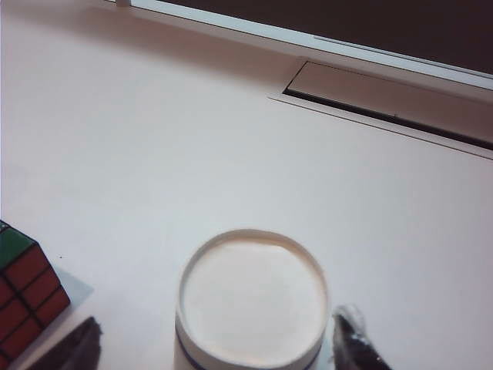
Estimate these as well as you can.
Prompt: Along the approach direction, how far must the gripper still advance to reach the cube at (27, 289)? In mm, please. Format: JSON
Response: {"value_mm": 52}

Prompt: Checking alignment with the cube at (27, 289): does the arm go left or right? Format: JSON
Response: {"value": "left"}

